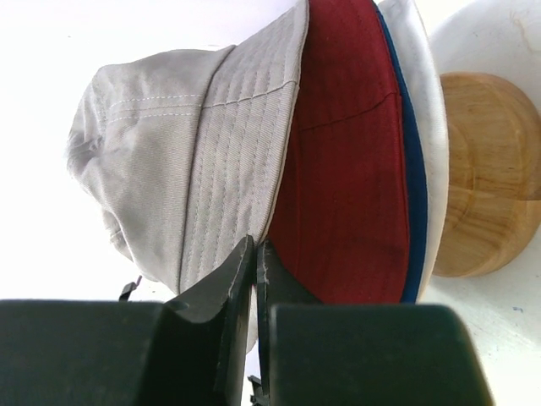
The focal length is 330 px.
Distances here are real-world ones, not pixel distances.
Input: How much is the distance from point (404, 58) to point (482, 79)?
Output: 11.1 centimetres
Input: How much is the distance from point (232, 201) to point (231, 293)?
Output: 7.1 centimetres
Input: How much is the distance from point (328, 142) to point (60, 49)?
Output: 87.9 centimetres
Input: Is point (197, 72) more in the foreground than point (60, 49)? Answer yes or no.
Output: yes
